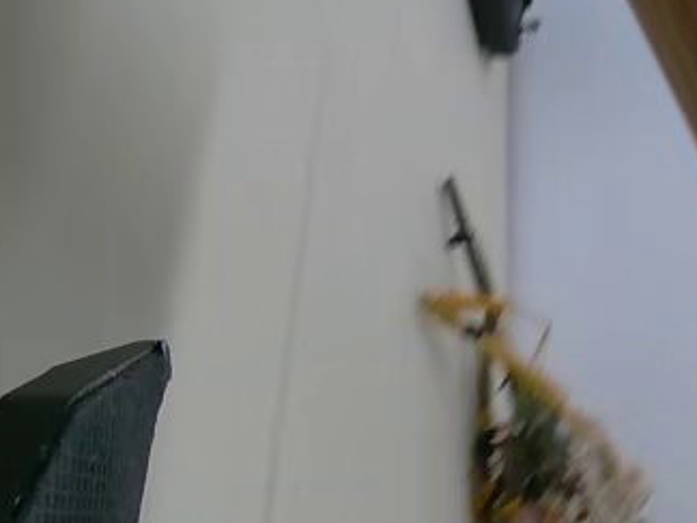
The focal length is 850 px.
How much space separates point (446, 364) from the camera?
0.462m

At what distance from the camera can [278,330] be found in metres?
0.281

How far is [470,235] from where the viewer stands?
19.88 inches

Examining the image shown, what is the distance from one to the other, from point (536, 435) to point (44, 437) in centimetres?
41.1

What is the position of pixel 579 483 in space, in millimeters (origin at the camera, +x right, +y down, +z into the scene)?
(124, 119, 448)

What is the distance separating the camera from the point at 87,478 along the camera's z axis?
76 mm

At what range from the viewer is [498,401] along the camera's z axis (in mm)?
524

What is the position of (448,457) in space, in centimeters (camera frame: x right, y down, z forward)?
(5.3, 10.3, 44.2)

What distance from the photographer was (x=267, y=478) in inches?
10.19

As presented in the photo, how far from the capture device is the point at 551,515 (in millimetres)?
439

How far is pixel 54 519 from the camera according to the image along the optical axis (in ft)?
0.225

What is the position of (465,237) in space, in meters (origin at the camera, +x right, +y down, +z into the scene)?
(0.070, -0.014, 0.502)

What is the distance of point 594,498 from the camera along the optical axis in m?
0.449
